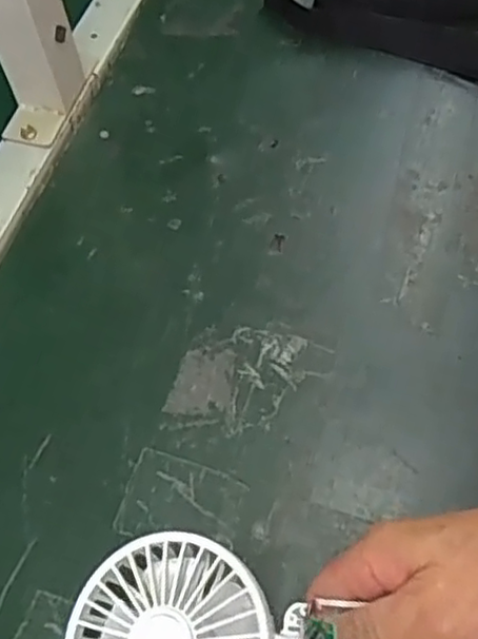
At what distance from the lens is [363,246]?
0.441 metres

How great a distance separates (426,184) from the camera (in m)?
0.462

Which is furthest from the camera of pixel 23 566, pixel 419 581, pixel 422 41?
pixel 422 41

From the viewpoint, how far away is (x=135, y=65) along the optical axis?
0.538 metres

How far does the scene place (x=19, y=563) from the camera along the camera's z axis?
36.7 centimetres

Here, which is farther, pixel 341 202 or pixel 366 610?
pixel 341 202

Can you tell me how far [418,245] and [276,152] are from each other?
0.124 meters

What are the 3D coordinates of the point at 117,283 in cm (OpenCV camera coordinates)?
(-7.9, -2.6, 44.6)

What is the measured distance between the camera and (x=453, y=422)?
385 millimetres

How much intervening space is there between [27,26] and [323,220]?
0.237m

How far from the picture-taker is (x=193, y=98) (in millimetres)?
518

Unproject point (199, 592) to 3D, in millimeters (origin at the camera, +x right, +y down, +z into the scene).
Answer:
(-17, 117, 316)

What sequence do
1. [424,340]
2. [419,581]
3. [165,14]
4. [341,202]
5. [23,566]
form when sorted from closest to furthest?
[419,581] < [23,566] < [424,340] < [341,202] < [165,14]

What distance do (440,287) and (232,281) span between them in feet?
0.427

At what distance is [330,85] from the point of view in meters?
0.511

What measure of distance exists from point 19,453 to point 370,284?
0.748 feet

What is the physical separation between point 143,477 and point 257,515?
0.212 ft

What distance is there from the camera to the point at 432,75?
0.513 metres

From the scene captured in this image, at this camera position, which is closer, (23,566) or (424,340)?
(23,566)

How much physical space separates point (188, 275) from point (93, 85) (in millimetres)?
198

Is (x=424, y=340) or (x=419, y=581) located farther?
(x=424, y=340)

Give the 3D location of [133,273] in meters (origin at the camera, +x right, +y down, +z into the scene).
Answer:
(-0.069, -0.032, 0.448)

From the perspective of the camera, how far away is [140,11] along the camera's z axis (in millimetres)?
571
